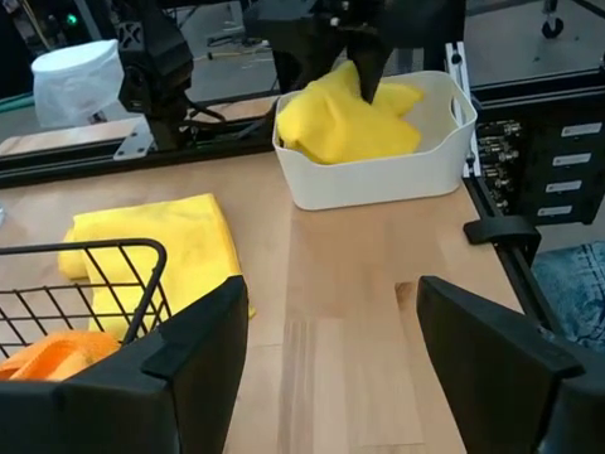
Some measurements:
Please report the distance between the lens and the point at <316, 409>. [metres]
0.290
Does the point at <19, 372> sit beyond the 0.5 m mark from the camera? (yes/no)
No
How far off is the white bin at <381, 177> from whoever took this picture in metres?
0.410
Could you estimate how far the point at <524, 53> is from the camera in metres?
2.677
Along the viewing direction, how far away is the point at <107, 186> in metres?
0.567
